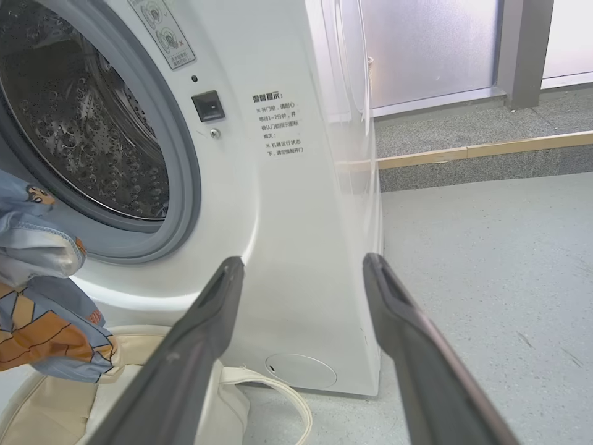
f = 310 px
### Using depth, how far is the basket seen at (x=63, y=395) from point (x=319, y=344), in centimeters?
39.0 cm

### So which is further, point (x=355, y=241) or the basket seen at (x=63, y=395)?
The basket seen at (x=63, y=395)

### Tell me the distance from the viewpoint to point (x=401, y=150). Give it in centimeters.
91.3 cm

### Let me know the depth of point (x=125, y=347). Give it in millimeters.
473 mm

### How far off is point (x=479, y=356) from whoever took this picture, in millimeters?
494 mm

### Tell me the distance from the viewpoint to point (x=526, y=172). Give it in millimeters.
834 mm

